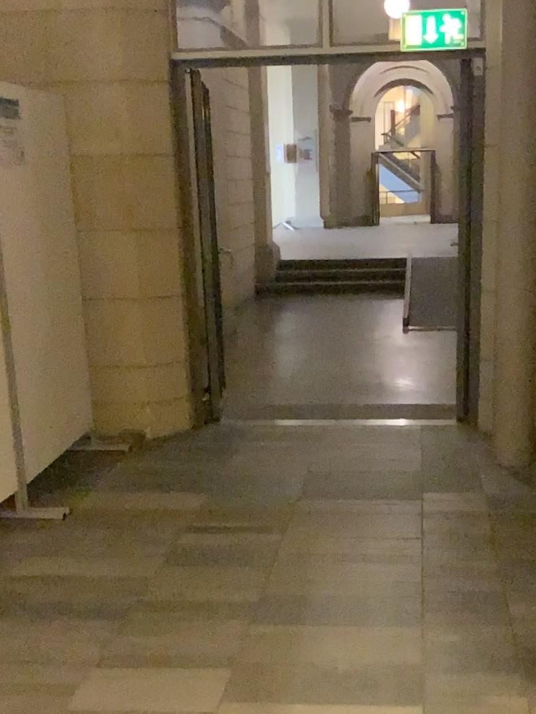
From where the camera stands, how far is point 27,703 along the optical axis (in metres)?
3.20

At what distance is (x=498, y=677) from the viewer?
3256 mm

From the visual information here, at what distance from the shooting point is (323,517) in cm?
484

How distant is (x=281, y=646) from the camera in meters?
3.55

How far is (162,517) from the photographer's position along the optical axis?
4.90 meters

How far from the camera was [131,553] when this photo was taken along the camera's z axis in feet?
14.7

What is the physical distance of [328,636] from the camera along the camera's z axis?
361 cm
